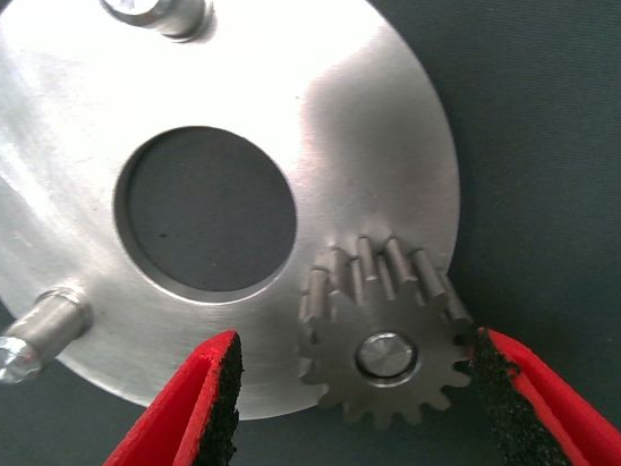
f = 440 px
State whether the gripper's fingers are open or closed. Partly open, around the gear
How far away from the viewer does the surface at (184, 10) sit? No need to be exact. 3 in
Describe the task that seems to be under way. The gripper seems to be placing a gear onto a post of a metal plate, or removing it.
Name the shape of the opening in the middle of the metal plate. Round, a circle
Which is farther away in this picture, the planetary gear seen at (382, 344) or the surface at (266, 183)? the surface at (266, 183)
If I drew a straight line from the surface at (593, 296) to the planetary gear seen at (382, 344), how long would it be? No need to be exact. 3 in
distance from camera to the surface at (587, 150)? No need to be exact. 5 in
